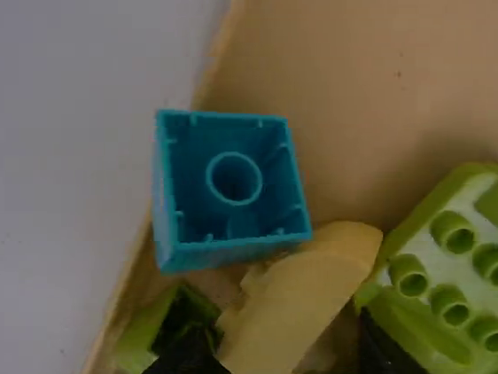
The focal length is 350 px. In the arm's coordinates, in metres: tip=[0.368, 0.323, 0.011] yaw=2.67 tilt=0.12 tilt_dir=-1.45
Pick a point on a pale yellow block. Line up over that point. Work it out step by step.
Pale yellow block: at (294, 297)
Spot straight below the gripper: (283, 341)
Error right in the image ≈ 0.003 m
Error up in the image ≈ 0.016 m
Image right, in the arm's axes = (cos(yaw), sin(yaw)) = (cos(2.67), sin(2.67)) = (-0.891, 0.454)
Image up, in the arm's axes = (-sin(yaw), cos(yaw)) = (-0.454, -0.891)
Move = error right × image right + error up × image up = 0.003 × (-0.891, 0.454) + 0.016 × (-0.454, -0.891) = (-0.010, -0.013) m
Target = tip + move = (0.368, 0.323) + (-0.010, -0.013) = (0.358, 0.310) m
Distance to move = √((-0.010)² + (-0.013)²) = 0.016 m
Lined up to begin with (within 0.02 m)? 0.016 < 0.02, so yes
